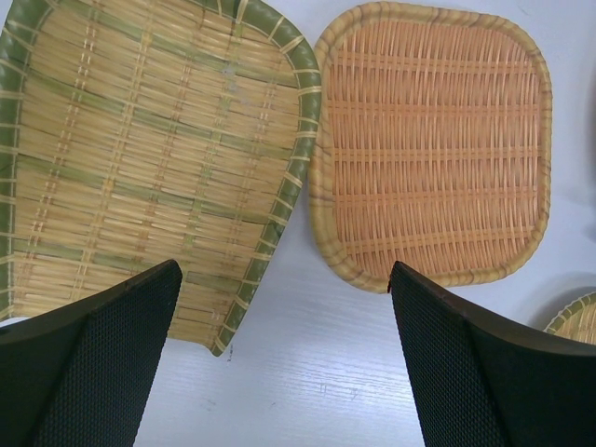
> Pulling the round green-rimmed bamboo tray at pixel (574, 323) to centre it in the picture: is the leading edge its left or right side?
Left
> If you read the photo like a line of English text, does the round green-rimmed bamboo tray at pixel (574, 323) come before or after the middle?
After
